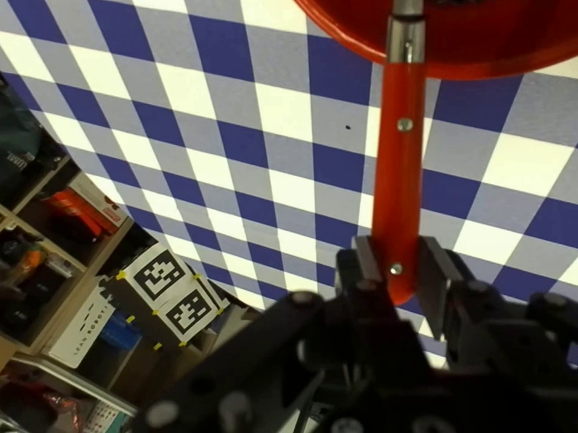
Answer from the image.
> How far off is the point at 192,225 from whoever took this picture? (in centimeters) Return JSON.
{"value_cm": 52}
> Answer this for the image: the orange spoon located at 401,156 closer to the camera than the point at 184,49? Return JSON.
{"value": true}
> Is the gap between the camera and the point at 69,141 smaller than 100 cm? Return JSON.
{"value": true}
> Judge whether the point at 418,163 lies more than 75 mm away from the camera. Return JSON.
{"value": true}
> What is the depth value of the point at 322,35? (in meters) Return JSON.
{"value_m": 0.26}
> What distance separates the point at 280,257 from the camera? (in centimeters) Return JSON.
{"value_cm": 50}
